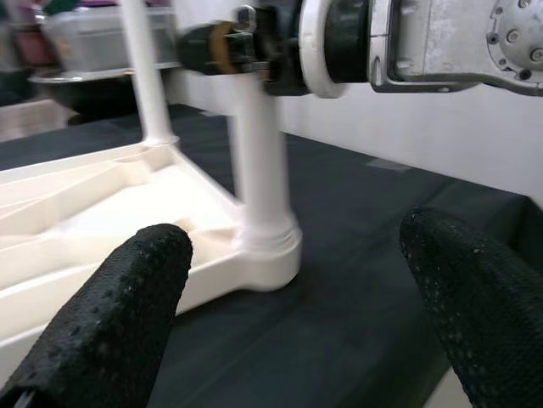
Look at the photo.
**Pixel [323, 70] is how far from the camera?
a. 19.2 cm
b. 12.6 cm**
a

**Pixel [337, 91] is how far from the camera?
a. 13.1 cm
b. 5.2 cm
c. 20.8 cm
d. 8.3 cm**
c

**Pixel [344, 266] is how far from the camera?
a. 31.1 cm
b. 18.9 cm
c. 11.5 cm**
a

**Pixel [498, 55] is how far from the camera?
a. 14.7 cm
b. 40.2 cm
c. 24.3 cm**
a

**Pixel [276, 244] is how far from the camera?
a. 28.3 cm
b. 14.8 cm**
a

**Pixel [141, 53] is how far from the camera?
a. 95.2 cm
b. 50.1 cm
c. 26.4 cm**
b

